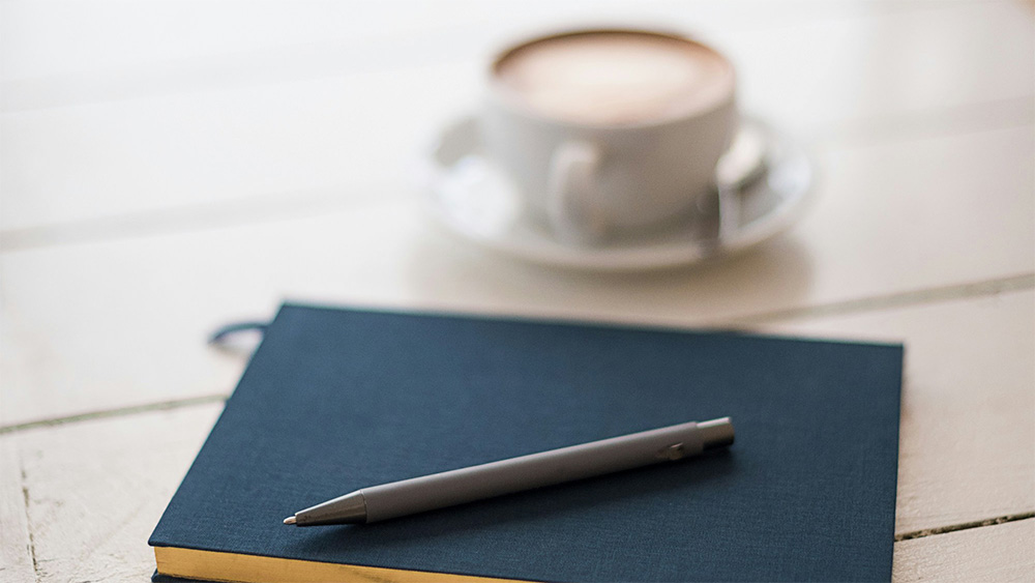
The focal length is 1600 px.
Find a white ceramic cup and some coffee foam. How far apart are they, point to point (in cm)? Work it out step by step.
White ceramic cup: pixel (605, 157), depth ≈ 60.7 cm
Coffee foam: pixel (615, 77), depth ≈ 63.7 cm
Offset in the image plane ≈ 3.5 cm
Depth offset = 63.7 - 60.7 = 3.0 cm
Distance = sqrt(offset in the image plane^2 + depth offset^2) = sqrt(3.5^2 + 3.0^2) = 4.6 cm
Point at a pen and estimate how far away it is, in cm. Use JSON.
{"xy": [516, 473], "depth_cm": 50.8}
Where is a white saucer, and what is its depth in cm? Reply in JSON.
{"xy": [700, 238], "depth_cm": 63.2}
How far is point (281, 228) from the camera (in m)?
0.681
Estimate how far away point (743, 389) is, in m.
0.553
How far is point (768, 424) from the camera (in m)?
0.537
